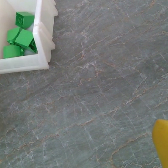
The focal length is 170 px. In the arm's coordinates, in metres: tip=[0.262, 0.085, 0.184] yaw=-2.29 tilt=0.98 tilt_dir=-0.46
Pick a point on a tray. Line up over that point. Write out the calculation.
Tray: at (44, 28)
Spot straight below the gripper: (112, 141)
Offset right in the picture: about -0.089 m
Offset up in the picture: about 0.181 m
Picture right, in the arm's axes = (cos(yaw), sin(yaw)) = (cos(-2.29), sin(-2.29)) = (-0.659, -0.752)
Picture up, in the arm's axes = (-sin(yaw), cos(yaw)) = (0.752, -0.659)
Move = offset right * picture right + offset up * picture up = -0.089 * (-0.659, -0.752) + 0.181 * (0.752, -0.659) = (0.195, -0.052) m
Goal = tip + move = (0.262, 0.085) + (0.195, -0.052) = (0.457, 0.033) m
Length of the move = sqrt(0.195^2 + (-0.052)^2) = 0.202 m
Already lined up (within 0.02 m)? 0.202 >= 0.02, so no
